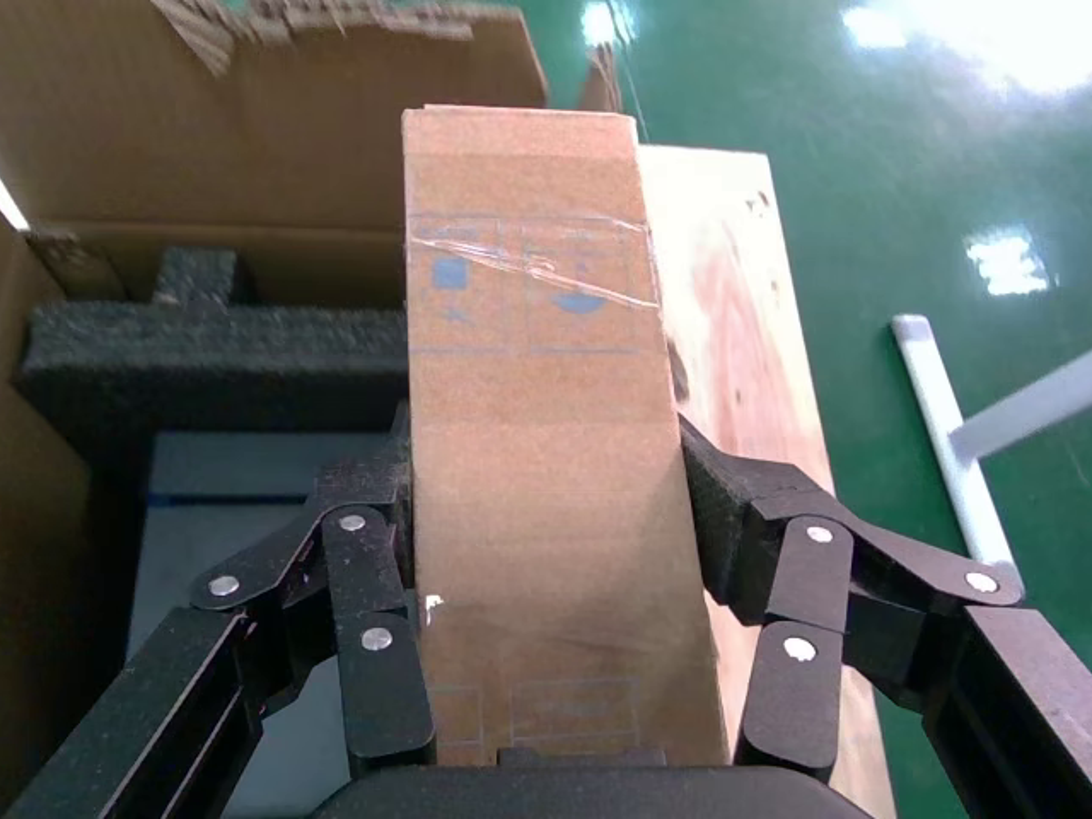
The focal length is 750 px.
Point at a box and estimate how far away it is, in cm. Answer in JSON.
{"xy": [567, 649], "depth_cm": 12.9}
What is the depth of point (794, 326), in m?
1.092
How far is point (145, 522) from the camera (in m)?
0.441
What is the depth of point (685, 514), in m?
0.139
